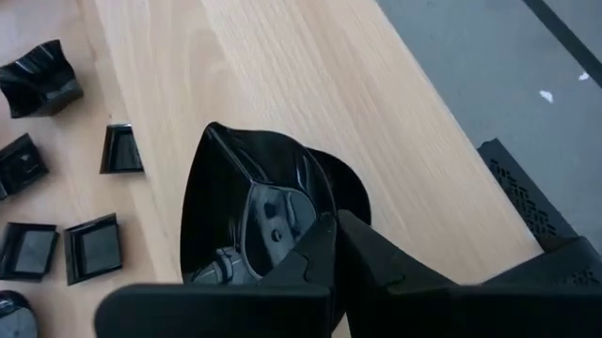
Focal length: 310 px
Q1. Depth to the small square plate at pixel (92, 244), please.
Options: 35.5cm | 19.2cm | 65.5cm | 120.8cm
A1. 35.5cm

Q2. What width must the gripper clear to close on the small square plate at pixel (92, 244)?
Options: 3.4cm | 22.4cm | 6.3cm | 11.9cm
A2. 6.3cm

